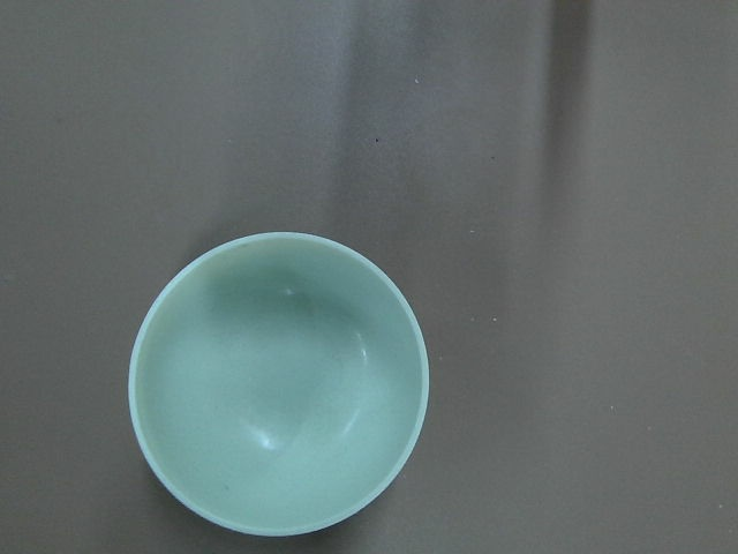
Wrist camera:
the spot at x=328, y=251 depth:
0.26 m
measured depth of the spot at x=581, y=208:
0.32 m
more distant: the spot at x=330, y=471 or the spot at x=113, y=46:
The spot at x=113, y=46
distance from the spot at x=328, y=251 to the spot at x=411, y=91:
0.13 m
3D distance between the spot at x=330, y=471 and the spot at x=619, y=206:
0.23 m
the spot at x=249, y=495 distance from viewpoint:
0.26 m
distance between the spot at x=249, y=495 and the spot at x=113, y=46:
0.26 m
